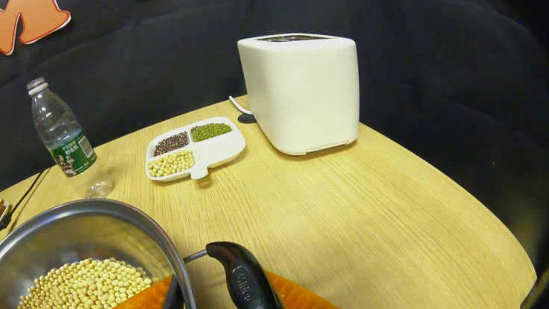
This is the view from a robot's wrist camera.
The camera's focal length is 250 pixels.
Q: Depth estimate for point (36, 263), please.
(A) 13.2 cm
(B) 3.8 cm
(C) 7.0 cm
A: (A)
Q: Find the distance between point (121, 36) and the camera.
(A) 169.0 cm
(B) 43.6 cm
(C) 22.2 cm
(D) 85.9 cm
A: (B)
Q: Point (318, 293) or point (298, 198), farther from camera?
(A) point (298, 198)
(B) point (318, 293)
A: (A)
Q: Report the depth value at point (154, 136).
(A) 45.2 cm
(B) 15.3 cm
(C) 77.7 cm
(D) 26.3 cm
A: (A)
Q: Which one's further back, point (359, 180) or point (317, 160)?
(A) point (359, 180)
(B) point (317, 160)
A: (B)
